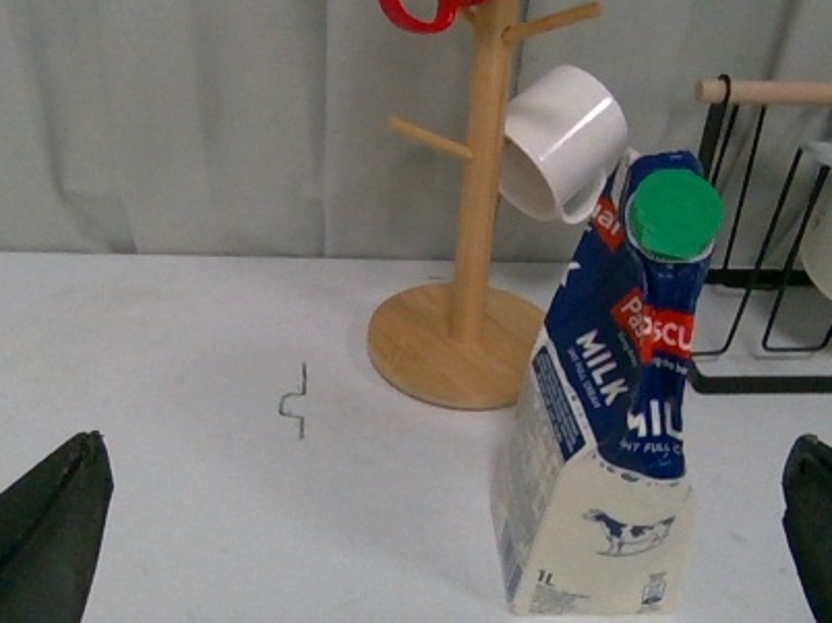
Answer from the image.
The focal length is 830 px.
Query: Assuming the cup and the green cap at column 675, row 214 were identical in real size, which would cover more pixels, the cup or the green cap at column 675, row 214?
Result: The green cap
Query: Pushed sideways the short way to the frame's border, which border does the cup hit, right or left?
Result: Right
